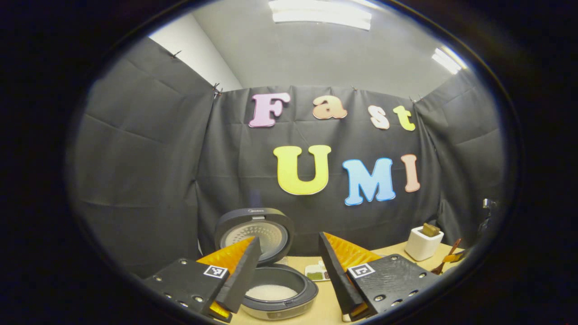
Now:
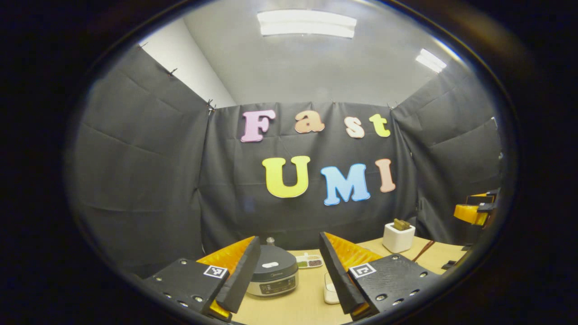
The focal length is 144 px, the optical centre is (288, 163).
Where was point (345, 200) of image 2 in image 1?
[368, 200]
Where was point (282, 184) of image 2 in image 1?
[297, 178]
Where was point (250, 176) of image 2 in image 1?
[258, 167]
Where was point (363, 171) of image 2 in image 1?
[389, 167]
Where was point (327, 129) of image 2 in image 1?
[349, 117]
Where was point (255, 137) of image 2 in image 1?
[266, 122]
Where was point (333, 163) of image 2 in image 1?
[356, 155]
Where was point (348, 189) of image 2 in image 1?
[372, 187]
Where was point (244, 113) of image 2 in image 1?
[255, 96]
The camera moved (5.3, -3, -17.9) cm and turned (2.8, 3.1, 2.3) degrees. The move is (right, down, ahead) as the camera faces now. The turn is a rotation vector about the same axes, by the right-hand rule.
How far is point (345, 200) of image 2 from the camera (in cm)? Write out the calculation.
In image 1: (368, 200)
Lens distortion: too large to triangulate
Depth by eye ≈ 94.8 cm
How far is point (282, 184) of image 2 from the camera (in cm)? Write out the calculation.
In image 1: (297, 178)
Lens distortion: small
Corrected for the turn = (297, 178) rotated by (-2.8, -3.1, -2.3) degrees = (290, 185)
Parallax in x = 290 − 282 = 8 px, too small to triangulate
Depth by eye ≈ 100.8 cm
